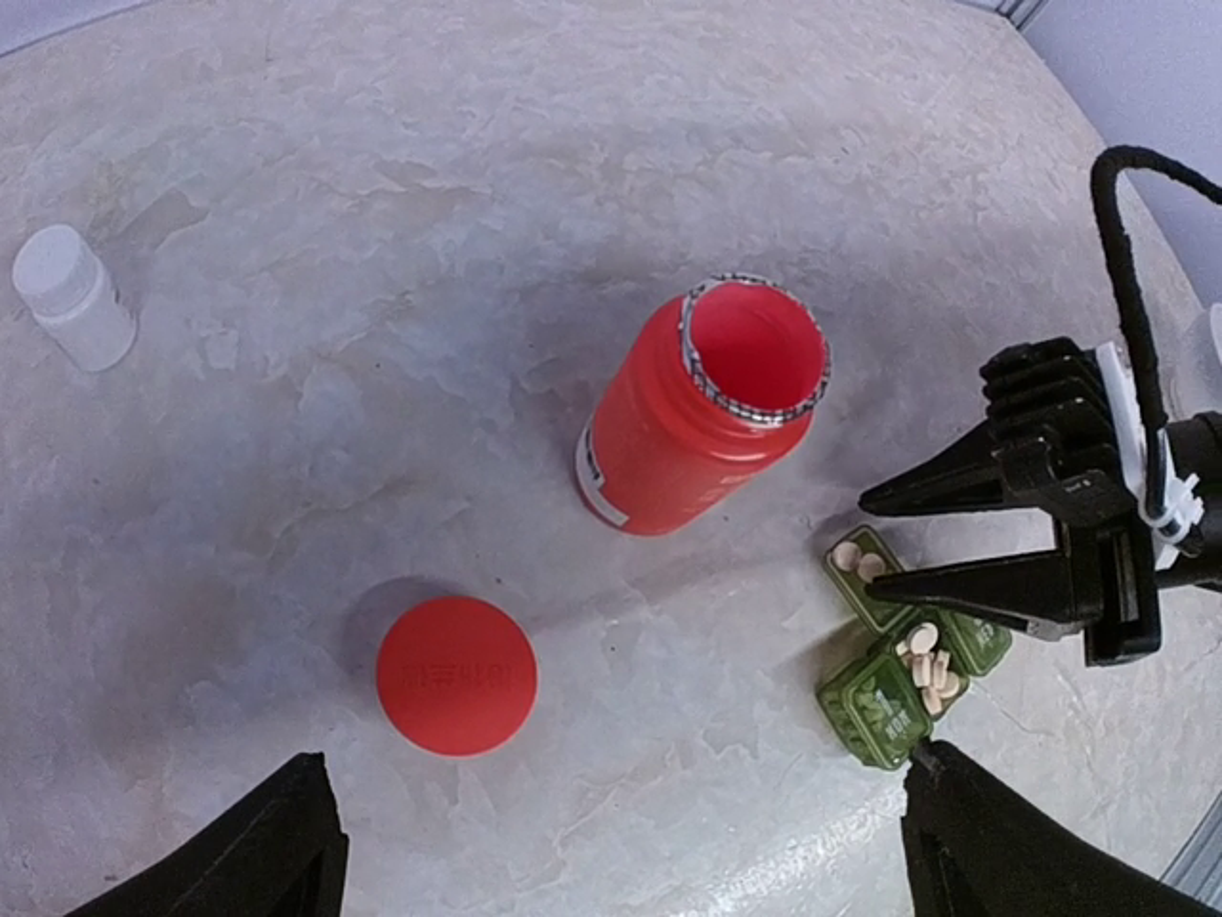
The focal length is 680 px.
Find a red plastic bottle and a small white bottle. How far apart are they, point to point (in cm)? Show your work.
Red plastic bottle: at (711, 400), depth ≈ 15.5 cm
Small white bottle: at (69, 295), depth ≈ 17.2 cm
Gap in the image plane ≈ 21.0 cm
Depth gap = 17.2 − 15.5 = 1.7 cm
Straight-line distance = √(gap in the image plane² + depth gap²) = √(21.0² + 1.7²) = 21.1 cm
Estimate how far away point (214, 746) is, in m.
0.19
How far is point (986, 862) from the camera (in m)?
0.07
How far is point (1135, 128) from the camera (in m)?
0.52
